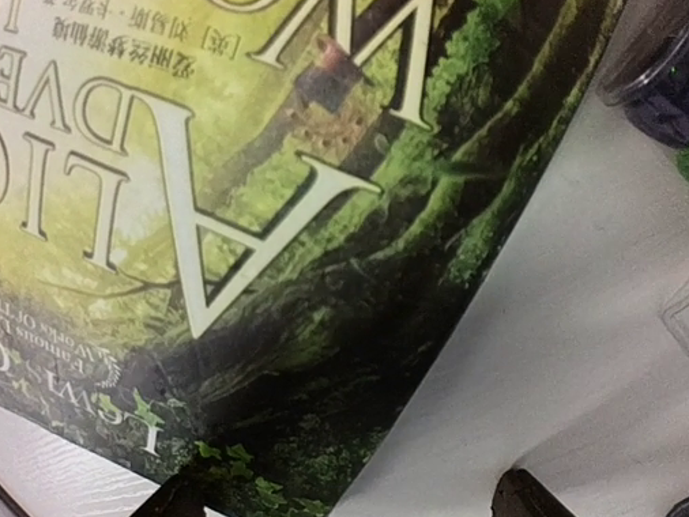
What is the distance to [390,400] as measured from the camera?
70 mm

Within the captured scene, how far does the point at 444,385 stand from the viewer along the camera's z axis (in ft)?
0.27

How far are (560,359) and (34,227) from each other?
9.3 cm

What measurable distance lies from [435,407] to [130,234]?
61 mm

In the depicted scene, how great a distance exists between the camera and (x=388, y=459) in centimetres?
9.2

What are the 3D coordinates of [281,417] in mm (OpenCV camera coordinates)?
(-11, 26, 74)

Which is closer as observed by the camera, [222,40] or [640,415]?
[222,40]

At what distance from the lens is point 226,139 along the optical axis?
56 millimetres

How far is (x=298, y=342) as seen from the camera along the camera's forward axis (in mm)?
67

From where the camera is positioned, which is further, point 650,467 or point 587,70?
point 650,467

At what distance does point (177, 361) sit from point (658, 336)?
0.08 metres

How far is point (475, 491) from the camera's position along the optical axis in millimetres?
92

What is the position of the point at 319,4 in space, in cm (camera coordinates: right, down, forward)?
(-0.3, -2.9, 4.8)

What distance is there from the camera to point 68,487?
0.13 meters

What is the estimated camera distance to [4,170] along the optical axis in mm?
63

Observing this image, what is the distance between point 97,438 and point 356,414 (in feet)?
0.20

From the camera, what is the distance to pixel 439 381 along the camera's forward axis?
0.08 meters

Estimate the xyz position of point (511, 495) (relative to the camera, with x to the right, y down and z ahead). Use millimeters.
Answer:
(32, 46, 80)

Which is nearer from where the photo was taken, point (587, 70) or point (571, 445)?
point (587, 70)

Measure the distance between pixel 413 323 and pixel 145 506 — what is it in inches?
2.47
